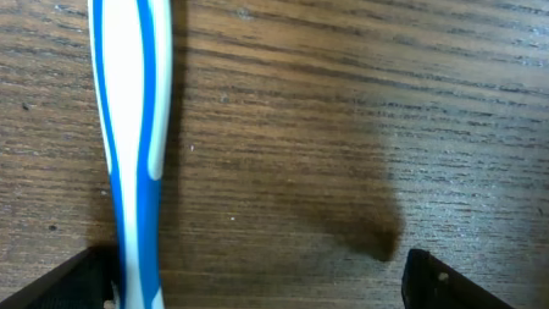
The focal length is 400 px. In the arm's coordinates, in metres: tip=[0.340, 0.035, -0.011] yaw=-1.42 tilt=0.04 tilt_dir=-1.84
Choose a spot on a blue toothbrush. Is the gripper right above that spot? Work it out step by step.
Blue toothbrush: pixel (129, 17)
Where the gripper would land: (252, 252)
Offset right in the picture ≈ -0.021 m
Offset up in the picture ≈ 0.059 m
Picture right, in the arm's axes = (cos(yaw), sin(yaw)) = (cos(-1.42), sin(-1.42)) = (0.150, -0.989)
Picture up, in the arm's axes = (-sin(yaw), cos(yaw)) = (0.989, 0.150)
Move = offset right * picture right + offset up * picture up = -0.021 * (0.150, -0.989) + 0.059 * (0.989, 0.150) = (0.055, 0.030) m
Target = tip + move = (0.340, 0.035) + (0.055, 0.030) = (0.395, 0.065) m
Length of the move = sqrt(0.055^2 + 0.030^2) = 0.063 m
Lined up (within 0.02 m)? 0.063 >= 0.02, so no
